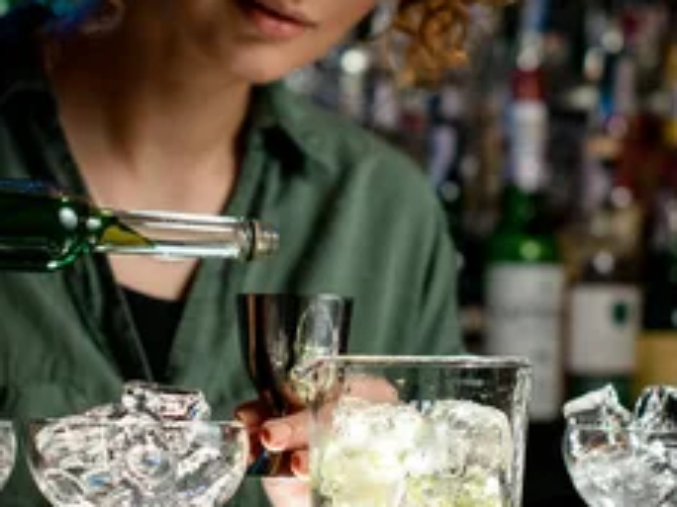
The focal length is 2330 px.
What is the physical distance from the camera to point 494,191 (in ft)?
9.80

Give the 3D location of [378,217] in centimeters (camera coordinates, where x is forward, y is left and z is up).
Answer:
(196, -3, 3)

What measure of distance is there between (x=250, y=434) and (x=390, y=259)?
0.72 meters

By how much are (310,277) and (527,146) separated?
873mm

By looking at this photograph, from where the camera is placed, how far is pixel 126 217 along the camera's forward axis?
1227 mm

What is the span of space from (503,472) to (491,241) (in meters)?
1.70

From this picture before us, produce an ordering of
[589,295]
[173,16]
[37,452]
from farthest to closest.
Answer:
[589,295]
[173,16]
[37,452]

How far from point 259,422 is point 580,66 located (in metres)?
1.92

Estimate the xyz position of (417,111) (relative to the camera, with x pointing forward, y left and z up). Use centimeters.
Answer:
(292, -10, 18)

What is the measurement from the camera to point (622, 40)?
311 cm

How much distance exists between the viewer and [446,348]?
6.45ft

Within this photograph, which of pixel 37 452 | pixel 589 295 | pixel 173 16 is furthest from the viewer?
pixel 589 295

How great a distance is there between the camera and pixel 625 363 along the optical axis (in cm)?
274

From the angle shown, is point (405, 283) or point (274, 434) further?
point (405, 283)

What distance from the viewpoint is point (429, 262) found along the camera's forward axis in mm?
1992

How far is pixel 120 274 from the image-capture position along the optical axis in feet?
5.92

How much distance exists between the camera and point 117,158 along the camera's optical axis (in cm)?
183

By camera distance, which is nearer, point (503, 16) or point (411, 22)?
point (411, 22)

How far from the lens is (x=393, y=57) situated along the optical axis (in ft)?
6.63

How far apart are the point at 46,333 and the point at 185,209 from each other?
18 centimetres

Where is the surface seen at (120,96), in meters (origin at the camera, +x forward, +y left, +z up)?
(1.82, 0.17, 0.12)

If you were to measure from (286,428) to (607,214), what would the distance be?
1782 mm

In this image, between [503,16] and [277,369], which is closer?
[277,369]
